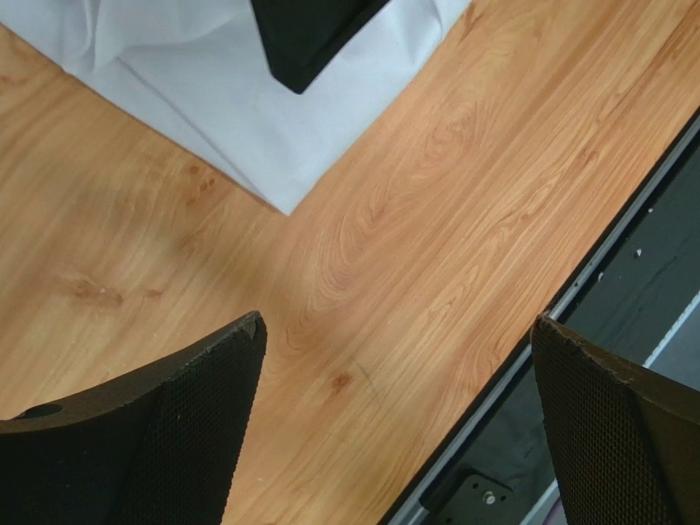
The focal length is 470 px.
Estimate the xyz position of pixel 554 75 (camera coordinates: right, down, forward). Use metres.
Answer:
(0.146, -0.133, 0.323)

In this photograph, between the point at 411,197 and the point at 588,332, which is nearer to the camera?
the point at 411,197

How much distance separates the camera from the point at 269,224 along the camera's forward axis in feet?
0.993

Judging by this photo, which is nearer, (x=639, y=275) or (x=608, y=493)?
(x=608, y=493)

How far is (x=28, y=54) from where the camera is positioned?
24.7cm

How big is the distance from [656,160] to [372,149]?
252mm

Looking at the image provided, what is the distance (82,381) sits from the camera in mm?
301

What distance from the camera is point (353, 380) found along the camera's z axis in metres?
0.354

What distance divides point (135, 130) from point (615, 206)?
35.3 cm

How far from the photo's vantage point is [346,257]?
0.323m

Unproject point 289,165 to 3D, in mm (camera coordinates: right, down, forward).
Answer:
(-36, -59, 295)

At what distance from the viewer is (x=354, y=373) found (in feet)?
1.154

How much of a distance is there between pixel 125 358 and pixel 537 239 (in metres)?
0.300

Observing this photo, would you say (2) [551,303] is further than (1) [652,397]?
Yes

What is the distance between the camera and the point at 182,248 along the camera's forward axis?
29.3 centimetres

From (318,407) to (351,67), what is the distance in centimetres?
23.4

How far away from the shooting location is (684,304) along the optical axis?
1.393 ft
